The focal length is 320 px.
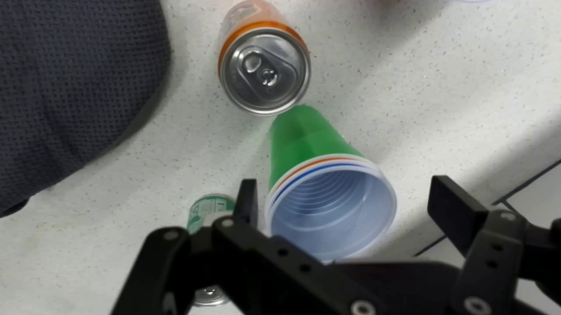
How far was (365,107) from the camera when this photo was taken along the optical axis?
329 millimetres

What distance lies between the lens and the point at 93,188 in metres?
0.340

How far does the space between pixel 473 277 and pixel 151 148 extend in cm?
30.4

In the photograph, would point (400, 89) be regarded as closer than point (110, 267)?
Yes

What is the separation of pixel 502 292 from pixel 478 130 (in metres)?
0.347

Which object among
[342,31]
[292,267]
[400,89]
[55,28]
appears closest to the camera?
[292,267]

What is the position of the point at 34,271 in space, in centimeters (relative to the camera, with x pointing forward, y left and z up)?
(39.4, 30.3, -14.0)

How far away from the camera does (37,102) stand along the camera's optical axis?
230 mm

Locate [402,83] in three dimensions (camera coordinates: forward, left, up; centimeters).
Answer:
(32.1, -11.9, 7.4)

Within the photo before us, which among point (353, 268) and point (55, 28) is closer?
point (353, 268)

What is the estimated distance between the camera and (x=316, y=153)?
21.4 centimetres

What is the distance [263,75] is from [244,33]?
0.025m

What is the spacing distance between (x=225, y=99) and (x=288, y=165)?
0.385 ft

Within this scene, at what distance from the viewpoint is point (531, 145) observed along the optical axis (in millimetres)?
390

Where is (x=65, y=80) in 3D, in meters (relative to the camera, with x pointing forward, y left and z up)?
(0.229, 0.155, 0.055)

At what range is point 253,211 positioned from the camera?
13.2cm

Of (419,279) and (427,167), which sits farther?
(427,167)

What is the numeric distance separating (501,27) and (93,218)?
46.4cm

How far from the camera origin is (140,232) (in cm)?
38.3

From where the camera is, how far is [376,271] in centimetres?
9.2

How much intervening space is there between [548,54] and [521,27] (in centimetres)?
5.0

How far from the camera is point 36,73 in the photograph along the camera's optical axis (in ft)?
0.732

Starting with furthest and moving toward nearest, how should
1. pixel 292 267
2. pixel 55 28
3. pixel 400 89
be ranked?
pixel 400 89 > pixel 55 28 > pixel 292 267
